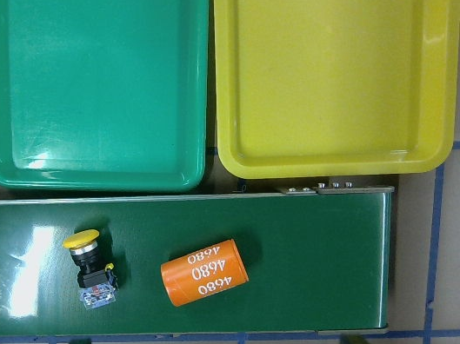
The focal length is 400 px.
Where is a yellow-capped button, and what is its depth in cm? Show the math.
Position in the image: (80, 239)
Edges: (63, 245), (98, 233)
Size in the image = √((98 − 63)² + (245 − 233)²) = 37 px
Physical size ≈ 3.8 cm
Distance from the camera = focal length × physical size / size in the image = 400 × 3.8 / 37 = 41.1 cm
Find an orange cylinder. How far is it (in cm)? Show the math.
Position in the image: (213, 269)
Edges: (165, 286), (241, 260)
Size in the image = √((241 − 165)² + (286 − 260)²) = 80 px
Physical size ≈ 8.1 cm
Distance from the camera = focal length × physical size / size in the image = 400 × 8.1 / 80 = 40.5 cm
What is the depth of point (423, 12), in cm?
45.3
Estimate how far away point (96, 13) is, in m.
0.46
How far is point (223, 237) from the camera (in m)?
0.43
